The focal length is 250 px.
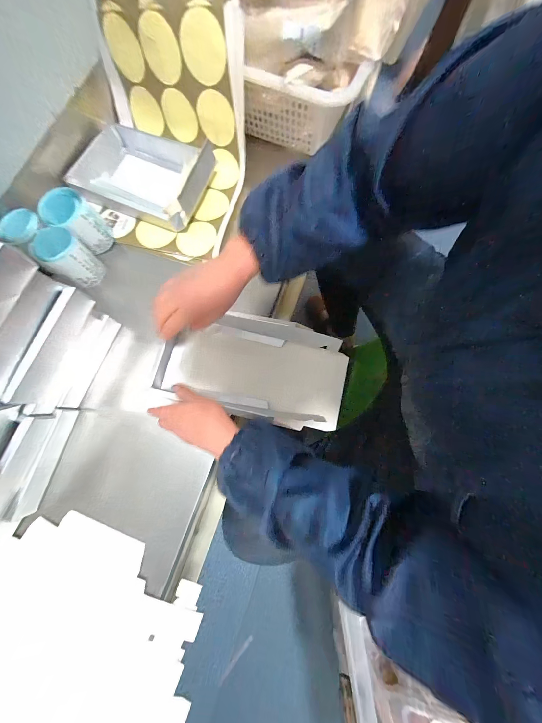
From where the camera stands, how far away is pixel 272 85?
0.415m

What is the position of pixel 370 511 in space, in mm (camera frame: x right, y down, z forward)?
(105, 158, 263)

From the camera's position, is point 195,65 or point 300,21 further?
point 195,65

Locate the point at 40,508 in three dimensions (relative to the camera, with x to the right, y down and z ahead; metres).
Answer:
(-0.354, 0.226, 0.385)

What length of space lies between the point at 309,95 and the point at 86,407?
0.647 metres

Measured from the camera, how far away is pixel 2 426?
32.1cm

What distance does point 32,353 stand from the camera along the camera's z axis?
32.4 cm

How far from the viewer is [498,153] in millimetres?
238

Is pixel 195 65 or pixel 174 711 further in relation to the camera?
pixel 195 65

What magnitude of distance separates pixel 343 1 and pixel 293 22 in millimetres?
71

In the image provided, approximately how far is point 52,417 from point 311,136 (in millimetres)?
678

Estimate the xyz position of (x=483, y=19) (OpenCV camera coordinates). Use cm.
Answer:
(57.5, -92.4, 67.7)

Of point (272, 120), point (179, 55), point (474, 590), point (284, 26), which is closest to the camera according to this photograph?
point (474, 590)

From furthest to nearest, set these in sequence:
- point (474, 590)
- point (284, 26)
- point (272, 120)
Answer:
point (272, 120)
point (284, 26)
point (474, 590)

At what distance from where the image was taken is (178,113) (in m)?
0.501

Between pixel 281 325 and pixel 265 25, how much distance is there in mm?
445

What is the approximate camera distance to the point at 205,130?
501mm

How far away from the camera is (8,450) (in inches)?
12.97

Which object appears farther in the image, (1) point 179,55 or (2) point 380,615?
(1) point 179,55

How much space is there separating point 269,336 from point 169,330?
17.6 centimetres

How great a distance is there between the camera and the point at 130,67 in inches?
18.70

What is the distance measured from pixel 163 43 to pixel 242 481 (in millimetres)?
697

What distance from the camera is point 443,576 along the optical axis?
0.673ft
